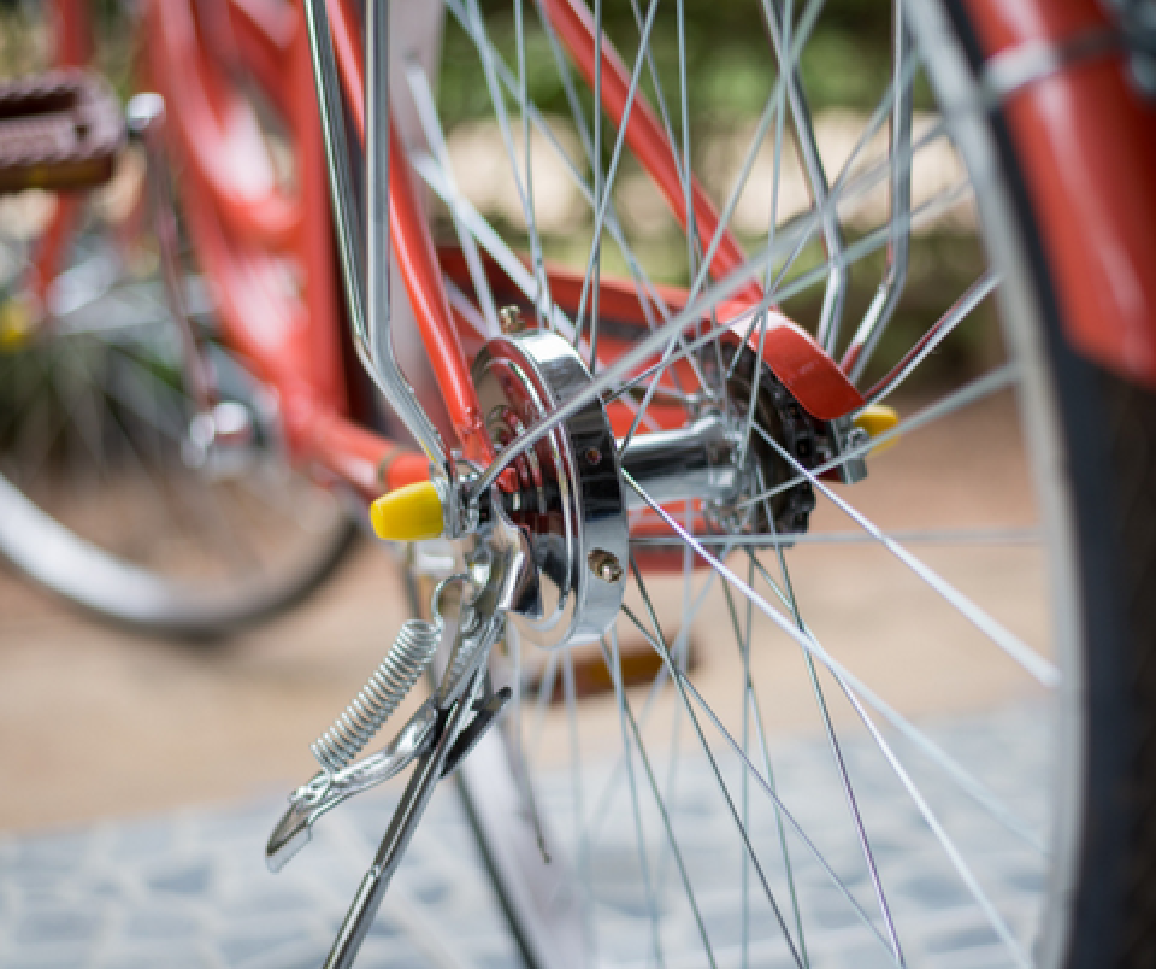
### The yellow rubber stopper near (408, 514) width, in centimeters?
roughly 1.5 centimeters

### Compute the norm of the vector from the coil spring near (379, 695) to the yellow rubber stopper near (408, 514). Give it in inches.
About 2.1 inches.

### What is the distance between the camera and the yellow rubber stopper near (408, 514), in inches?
19.9 inches or so.

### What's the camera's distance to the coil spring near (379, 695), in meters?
Somewhere near 0.511 meters.

